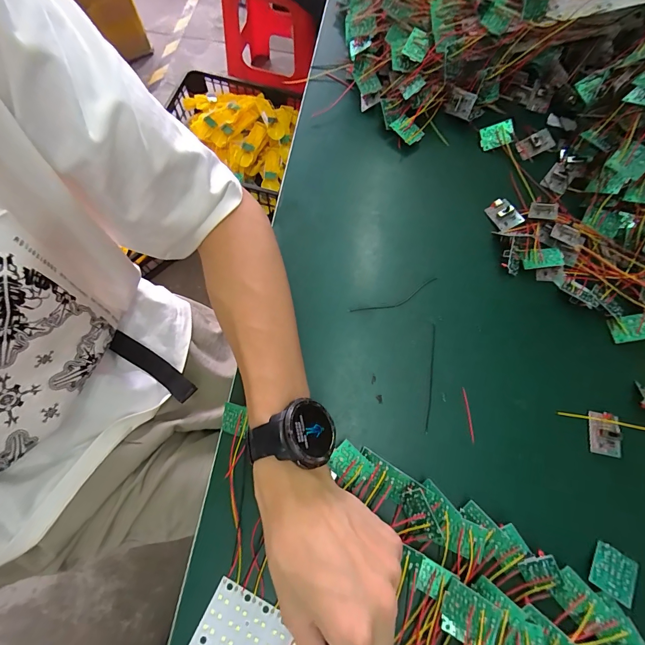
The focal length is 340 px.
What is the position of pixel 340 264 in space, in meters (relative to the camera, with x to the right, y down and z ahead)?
(0.018, -0.062, 0.359)

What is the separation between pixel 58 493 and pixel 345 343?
13.20 inches

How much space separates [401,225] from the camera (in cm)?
37.3

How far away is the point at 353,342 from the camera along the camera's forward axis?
33.2 cm

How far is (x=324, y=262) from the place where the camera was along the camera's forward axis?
1.180ft

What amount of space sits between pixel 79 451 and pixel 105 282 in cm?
19.6

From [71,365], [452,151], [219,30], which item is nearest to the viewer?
[71,365]

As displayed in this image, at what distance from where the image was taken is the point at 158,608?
84.5 cm

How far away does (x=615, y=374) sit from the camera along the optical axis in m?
0.332

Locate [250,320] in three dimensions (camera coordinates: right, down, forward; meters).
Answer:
(-0.058, -0.001, 0.271)

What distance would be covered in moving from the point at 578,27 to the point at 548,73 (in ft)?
0.154

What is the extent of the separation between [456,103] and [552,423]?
0.378 meters

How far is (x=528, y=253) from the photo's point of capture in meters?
0.365

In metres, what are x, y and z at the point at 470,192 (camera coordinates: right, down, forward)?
(0.169, -0.148, 0.390)

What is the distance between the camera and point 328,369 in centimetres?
32.3

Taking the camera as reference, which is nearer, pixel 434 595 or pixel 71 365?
pixel 434 595

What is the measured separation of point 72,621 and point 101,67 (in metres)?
1.190

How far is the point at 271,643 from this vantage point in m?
0.250

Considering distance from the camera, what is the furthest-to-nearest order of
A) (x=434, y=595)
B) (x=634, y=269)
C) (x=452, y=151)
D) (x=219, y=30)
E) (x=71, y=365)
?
1. (x=219, y=30)
2. (x=452, y=151)
3. (x=634, y=269)
4. (x=71, y=365)
5. (x=434, y=595)

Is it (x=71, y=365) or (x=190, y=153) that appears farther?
(x=71, y=365)

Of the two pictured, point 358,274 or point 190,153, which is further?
point 358,274

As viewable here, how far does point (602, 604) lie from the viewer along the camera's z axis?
0.255 m

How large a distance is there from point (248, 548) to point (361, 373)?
17.0cm
